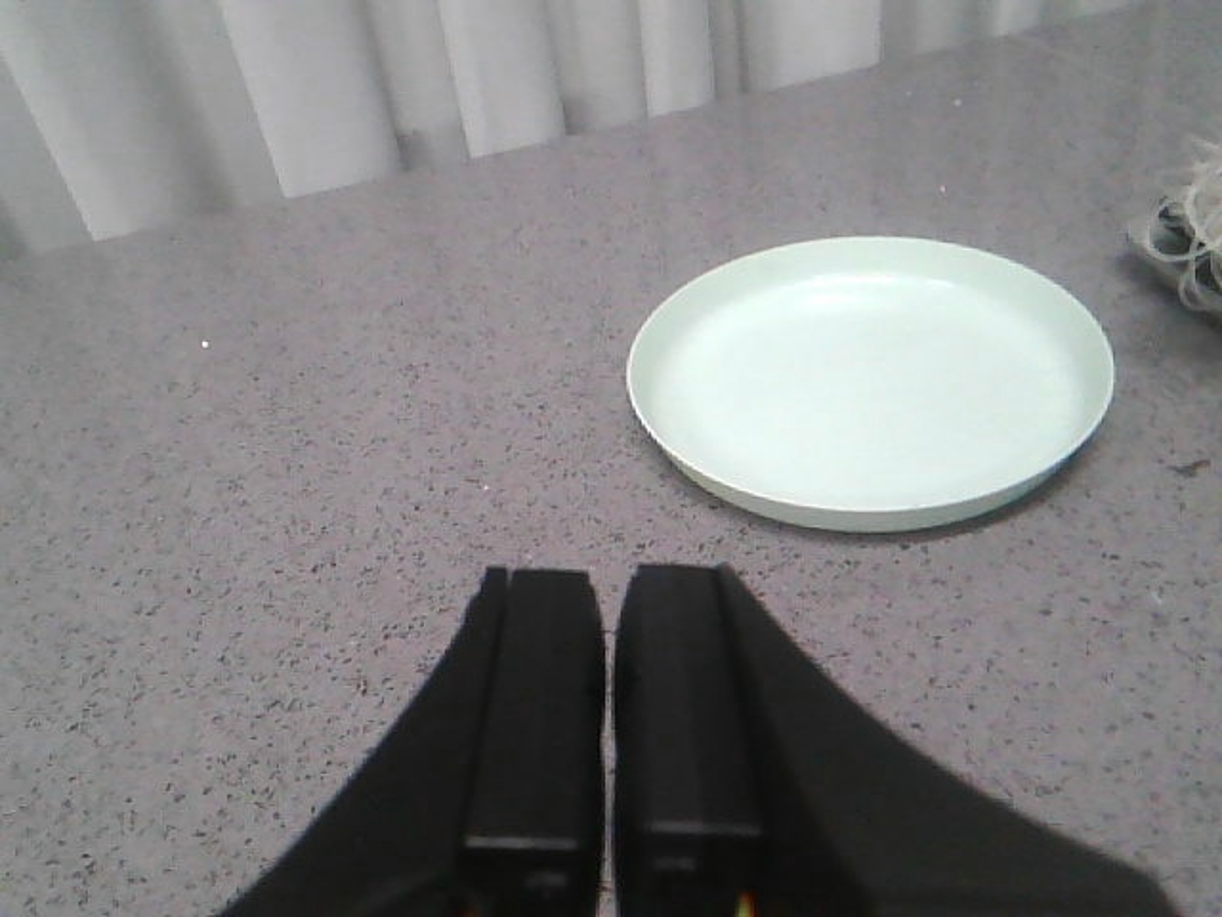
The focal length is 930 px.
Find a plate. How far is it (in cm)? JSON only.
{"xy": [837, 383], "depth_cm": 38.8}
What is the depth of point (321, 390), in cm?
44.7
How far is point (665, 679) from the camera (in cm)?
9.4
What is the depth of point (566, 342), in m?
0.448
